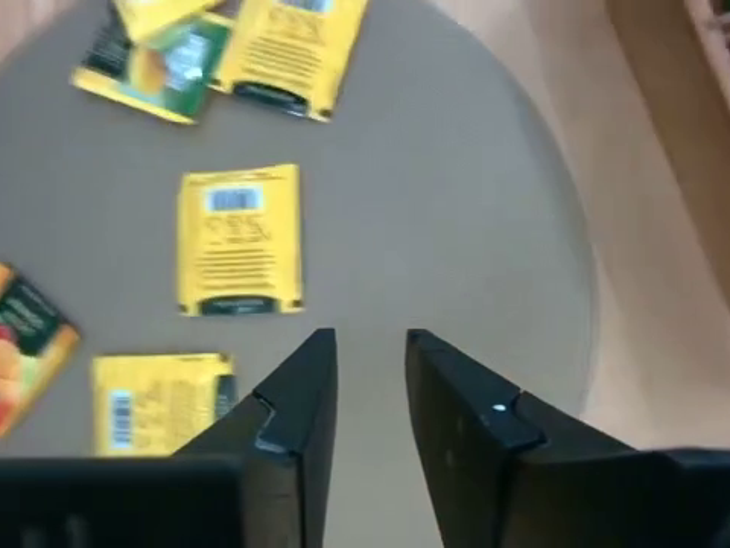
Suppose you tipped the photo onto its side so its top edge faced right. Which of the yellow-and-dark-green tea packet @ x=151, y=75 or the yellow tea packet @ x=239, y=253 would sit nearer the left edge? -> the yellow tea packet
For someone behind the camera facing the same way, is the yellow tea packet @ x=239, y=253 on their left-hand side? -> yes
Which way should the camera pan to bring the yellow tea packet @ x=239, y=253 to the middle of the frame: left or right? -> left
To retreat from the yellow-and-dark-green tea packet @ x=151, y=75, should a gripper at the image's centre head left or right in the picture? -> right
